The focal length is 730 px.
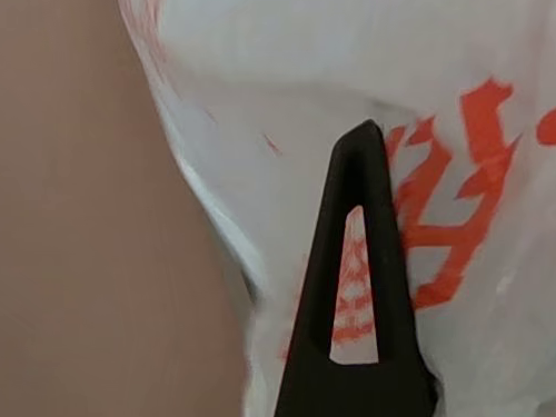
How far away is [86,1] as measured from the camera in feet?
1.310

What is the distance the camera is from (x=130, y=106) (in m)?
0.404

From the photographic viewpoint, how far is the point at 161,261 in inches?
15.45

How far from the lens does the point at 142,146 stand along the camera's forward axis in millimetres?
404

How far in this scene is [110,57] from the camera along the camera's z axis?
40.2cm
